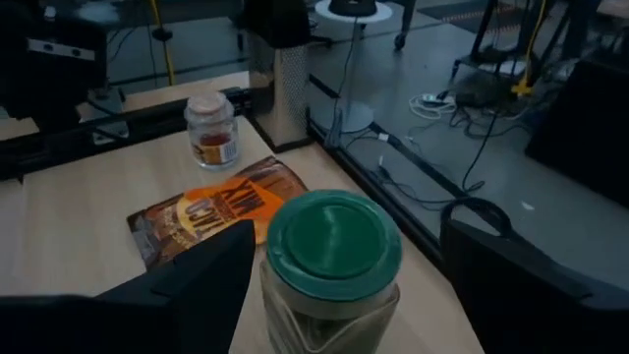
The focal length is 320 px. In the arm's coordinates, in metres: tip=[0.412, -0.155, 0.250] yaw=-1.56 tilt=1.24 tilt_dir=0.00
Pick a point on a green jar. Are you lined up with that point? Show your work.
Green jar: pixel (332, 245)
Going straight down, the gripper lands at: (349, 232)
Error right in the image ~ -0.006 m
Error up in the image ~ -0.010 m
Image right, in the arm's axes = (cos(yaw), sin(yaw)) = (cos(-1.56), sin(-1.56)) = (0.011, -1.000)
Image up, in the arm's axes = (-sin(yaw), cos(yaw)) = (1.000, 0.011)
Move = error right * image right + error up * image up = -0.006 * (0.011, -1.000) + (-0.010) * (1.000, 0.011) = (-0.010, 0.006) m
Goal = tip + move = (0.412, -0.155) + (-0.010, 0.006) = (0.402, -0.149) m
Distance to move = sqrt((-0.010)**2 + 0.006**2) = 0.012 m
Lined up (within 0.02 m)? 0.012 < 0.02, so yes
